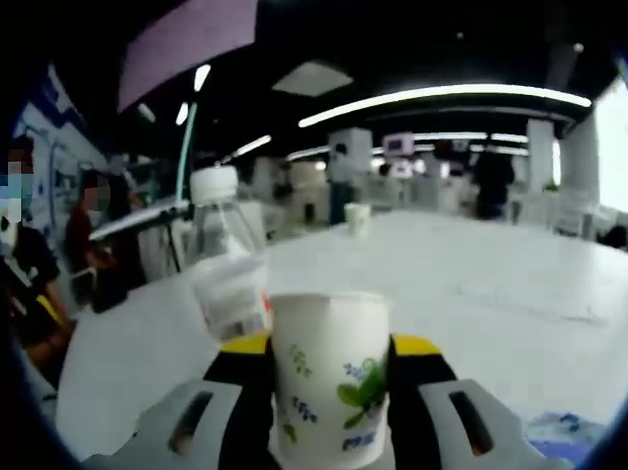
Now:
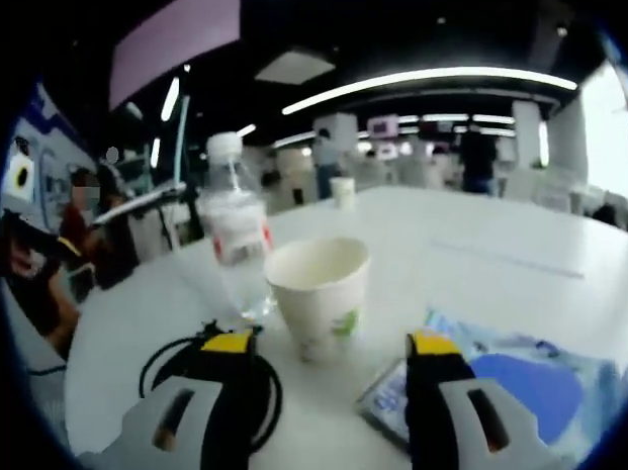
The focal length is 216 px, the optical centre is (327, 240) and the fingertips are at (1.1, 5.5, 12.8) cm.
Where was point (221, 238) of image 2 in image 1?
[209, 309]
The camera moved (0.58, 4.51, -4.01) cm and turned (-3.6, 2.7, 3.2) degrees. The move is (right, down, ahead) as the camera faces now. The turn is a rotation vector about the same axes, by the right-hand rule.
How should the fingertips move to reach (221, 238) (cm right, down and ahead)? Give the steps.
Same point in image 1: (209, 309)
Lens distortion: too large to triangulate
Estimated depth: about 16.4 cm
Right of the camera: about -8.8 cm
Down from the camera: about -0.2 cm
Offset = (right, down, depth) - fingertips = (-8.8, -0.2, 16.4) - (1.1, 5.5, 12.8) = (-9.9, -5.7, 3.6) cm
Would the fingertips close on that exact spot? no
